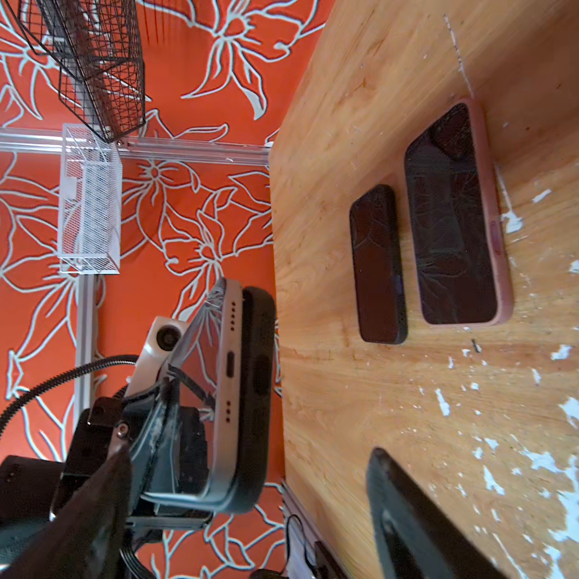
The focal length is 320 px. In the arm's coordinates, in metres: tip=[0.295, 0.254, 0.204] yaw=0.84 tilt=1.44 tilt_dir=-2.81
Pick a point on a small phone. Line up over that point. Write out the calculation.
Small phone: pixel (381, 320)
Going straight down, the gripper lands at: (246, 465)
Offset right in the picture ≈ -0.213 m (measured in the arm's xy plane; from this camera angle, the point appears right of the landing spot)
Offset up in the picture ≈ 0.020 m
Picture right, in the arm's axes = (cos(yaw), sin(yaw)) = (cos(0.84), sin(0.84)) = (0.667, 0.745)
Picture up, in the arm's axes = (-sin(yaw), cos(yaw)) = (-0.745, 0.667)
Move = offset right × picture right + offset up × picture up = -0.213 × (0.667, 0.745) + 0.020 × (-0.745, 0.667) = (-0.157, -0.145) m
New position = tip + move = (0.295, 0.254) + (-0.157, -0.145) = (0.138, 0.109) m
Length of the move = √((-0.157)² + (-0.145)²) = 0.214 m
Lined up to begin with (within 0.02 m)? 0.214 ≥ 0.02, so no
